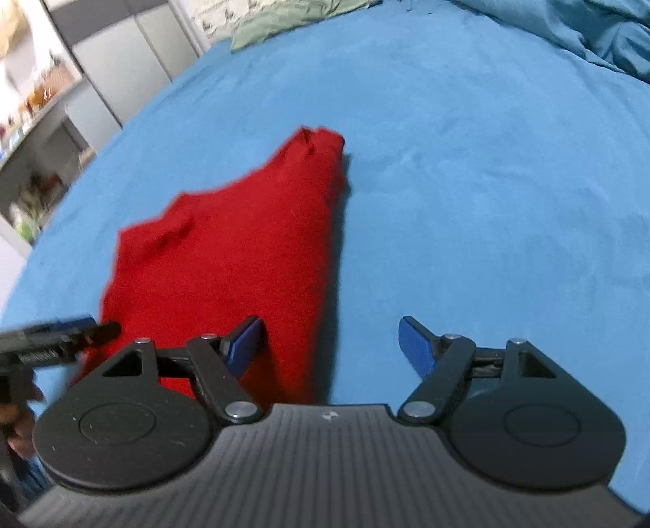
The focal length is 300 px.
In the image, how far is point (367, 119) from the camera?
0.33 meters

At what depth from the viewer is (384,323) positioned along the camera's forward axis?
16.4 centimetres

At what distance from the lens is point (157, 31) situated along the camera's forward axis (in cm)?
111.3

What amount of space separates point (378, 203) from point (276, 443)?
197mm

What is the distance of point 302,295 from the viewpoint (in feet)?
0.54

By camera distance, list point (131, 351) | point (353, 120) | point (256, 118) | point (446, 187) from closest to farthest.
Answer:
point (131, 351)
point (446, 187)
point (353, 120)
point (256, 118)

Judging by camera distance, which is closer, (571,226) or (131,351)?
(131,351)

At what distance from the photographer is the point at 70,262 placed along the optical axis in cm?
33.6

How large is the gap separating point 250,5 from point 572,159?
5.378 feet

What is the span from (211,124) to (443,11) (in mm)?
721

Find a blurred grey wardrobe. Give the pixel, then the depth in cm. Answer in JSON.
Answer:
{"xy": [118, 65], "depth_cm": 90.0}

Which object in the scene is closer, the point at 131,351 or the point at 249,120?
the point at 131,351

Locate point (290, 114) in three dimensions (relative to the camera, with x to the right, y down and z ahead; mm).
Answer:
(-58, -207, 398)

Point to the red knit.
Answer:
[228, 267]

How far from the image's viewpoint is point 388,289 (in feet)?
0.58

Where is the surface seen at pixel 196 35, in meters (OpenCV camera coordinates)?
(-0.768, -1.264, 1.247)

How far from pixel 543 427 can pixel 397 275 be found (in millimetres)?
139

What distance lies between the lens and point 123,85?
37.46 inches

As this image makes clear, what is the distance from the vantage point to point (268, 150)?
342 mm
